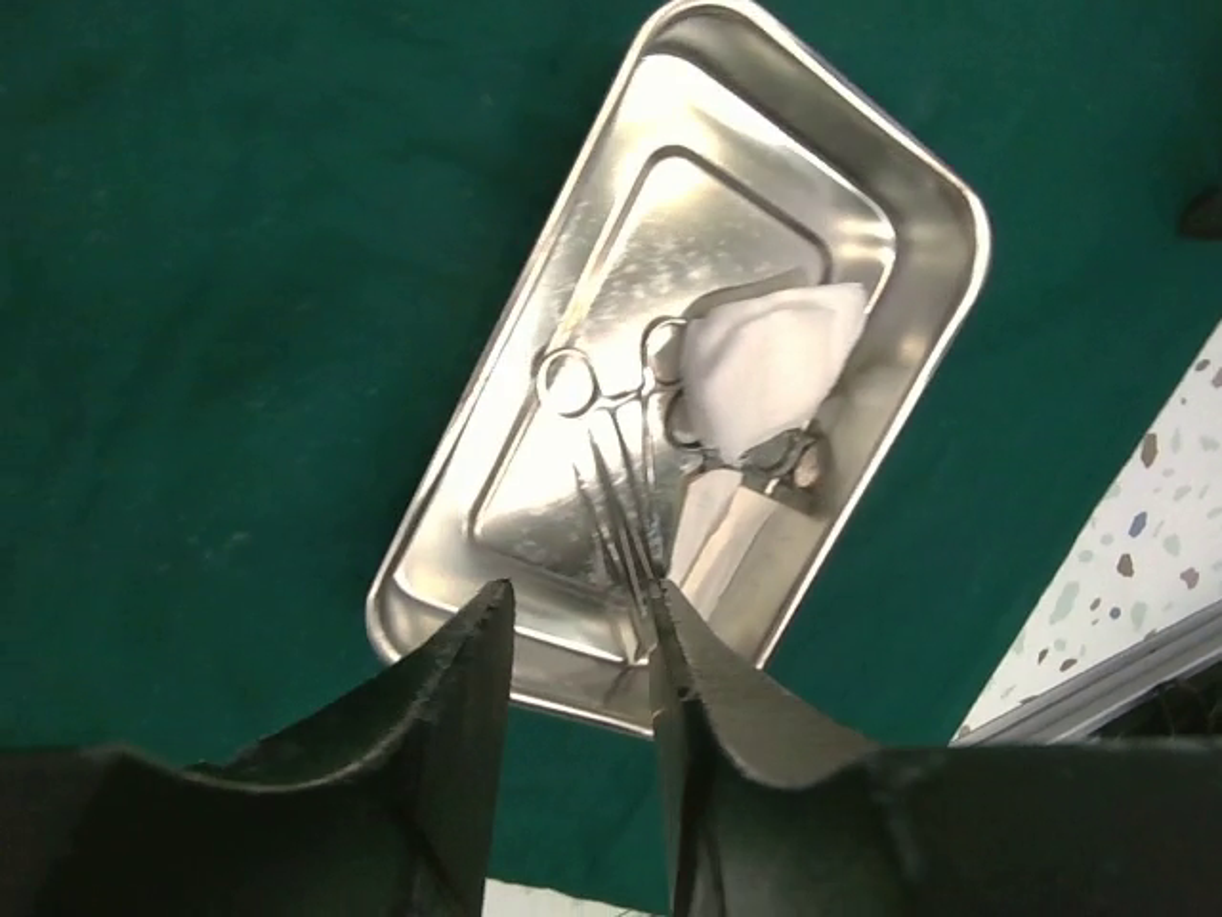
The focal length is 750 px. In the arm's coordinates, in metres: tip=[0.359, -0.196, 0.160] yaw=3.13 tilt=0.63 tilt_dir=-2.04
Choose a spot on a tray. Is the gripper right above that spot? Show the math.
Tray: pixel (736, 172)
Spot straight below the gripper: (478, 427)
Gap right in the picture ≈ 0.101 m
Gap up in the picture ≈ 0.093 m
Picture right, in the arm's axes = (cos(yaw), sin(yaw)) = (cos(3.13), sin(3.13)) = (-1.000, 0.012)
Picture up, in the arm's axes = (-sin(yaw), cos(yaw)) = (-0.012, -1.000)
Move = gap right × picture right + gap up × picture up = 0.101 × (-1.000, 0.012) + 0.093 × (-0.012, -1.000) = (-0.102, -0.092) m
Target = tip + move = (0.359, -0.196) + (-0.102, -0.092) = (0.257, -0.288) m
Distance to move = √((-0.102)² + (-0.092)²) = 0.137 m
Lined up (within 0.02 m)? 0.137 ≥ 0.02, so no
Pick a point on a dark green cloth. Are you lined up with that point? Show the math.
Dark green cloth: pixel (273, 205)
Spot straight below the gripper: (478, 427)
Gap right in the picture ≈ -0.062 m
Gap up in the picture ≈ 0.078 m
Picture right, in the arm's axes = (cos(yaw), sin(yaw)) = (cos(3.13), sin(3.13)) = (-1.000, 0.012)
Picture up, in the arm's axes = (-sin(yaw), cos(yaw)) = (-0.012, -1.000)
Move = gap right × picture right + gap up × picture up = -0.062 × (-1.000, 0.012) + 0.078 × (-0.012, -1.000) = (0.061, -0.079) m
Target = tip + move = (0.359, -0.196) + (0.061, -0.079) = (0.420, -0.275) m
Distance to move = √(0.061² + (-0.079)²) = 0.100 m
Lined up (within 0.02 m)? 0.100 ≥ 0.02, so no
